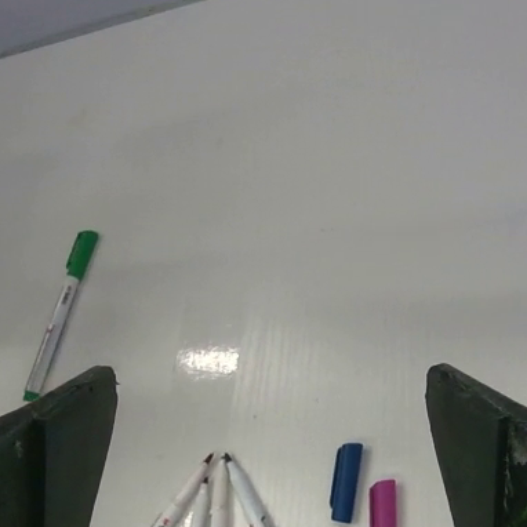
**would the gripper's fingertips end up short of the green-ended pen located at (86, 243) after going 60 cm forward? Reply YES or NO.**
NO.

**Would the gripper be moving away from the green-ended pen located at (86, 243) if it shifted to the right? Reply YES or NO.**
YES.

